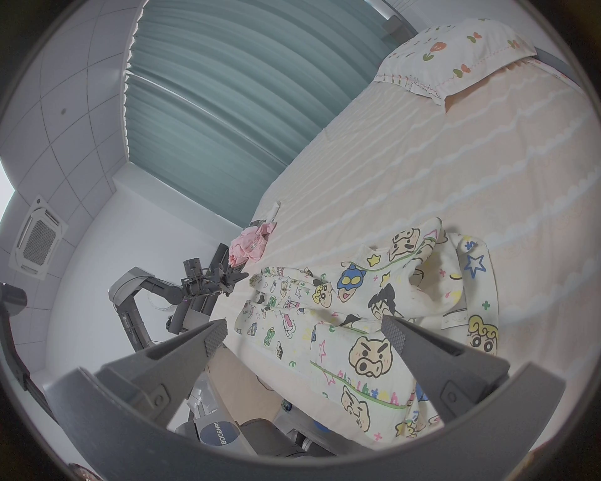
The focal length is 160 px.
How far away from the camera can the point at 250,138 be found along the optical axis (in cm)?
151.0

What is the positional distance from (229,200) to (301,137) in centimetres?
150.6

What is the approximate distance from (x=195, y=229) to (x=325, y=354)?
289.6 centimetres

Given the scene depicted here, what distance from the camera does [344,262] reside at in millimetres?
277

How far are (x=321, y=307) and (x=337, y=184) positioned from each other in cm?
34.5

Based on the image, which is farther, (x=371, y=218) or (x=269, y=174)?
(x=269, y=174)

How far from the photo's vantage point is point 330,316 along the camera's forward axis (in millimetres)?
233

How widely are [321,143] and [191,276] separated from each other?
0.94m

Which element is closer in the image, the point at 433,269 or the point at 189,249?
the point at 433,269

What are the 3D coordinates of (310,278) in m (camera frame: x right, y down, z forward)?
(0.020, 0.074, 0.313)

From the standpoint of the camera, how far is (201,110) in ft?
4.11

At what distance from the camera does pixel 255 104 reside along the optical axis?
1.21 m

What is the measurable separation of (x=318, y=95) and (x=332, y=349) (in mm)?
1629

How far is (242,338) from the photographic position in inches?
18.80

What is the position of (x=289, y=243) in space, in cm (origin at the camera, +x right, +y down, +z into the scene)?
(-3.7, 0.7, 53.4)

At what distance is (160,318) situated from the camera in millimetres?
1873

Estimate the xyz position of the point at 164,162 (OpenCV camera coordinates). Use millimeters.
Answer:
(-2026, -1175, 1835)

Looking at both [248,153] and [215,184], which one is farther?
[215,184]

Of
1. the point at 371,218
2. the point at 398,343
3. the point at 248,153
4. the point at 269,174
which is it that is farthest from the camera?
the point at 269,174

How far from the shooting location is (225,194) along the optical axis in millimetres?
2268

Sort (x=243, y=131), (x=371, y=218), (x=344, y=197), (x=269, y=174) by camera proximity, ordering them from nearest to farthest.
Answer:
1. (x=371, y=218)
2. (x=344, y=197)
3. (x=243, y=131)
4. (x=269, y=174)

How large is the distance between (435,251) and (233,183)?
2354 millimetres

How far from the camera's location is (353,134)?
0.54 m
